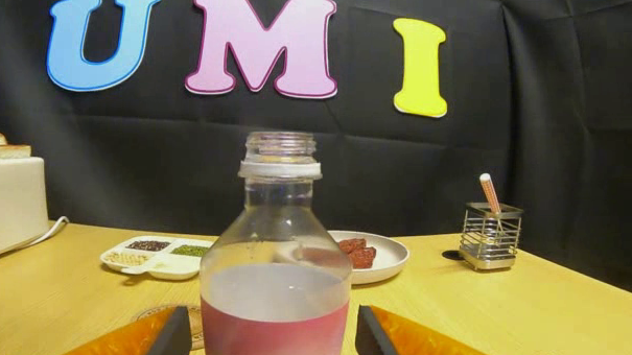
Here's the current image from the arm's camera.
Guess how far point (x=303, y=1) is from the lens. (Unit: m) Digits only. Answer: 0.719
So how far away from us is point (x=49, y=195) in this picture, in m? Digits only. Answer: 0.651
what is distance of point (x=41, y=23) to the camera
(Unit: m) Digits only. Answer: 0.603
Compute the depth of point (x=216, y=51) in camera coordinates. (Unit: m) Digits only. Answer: 0.696
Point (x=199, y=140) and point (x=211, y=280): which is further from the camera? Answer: point (x=199, y=140)
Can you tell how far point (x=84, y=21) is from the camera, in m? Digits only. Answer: 0.629
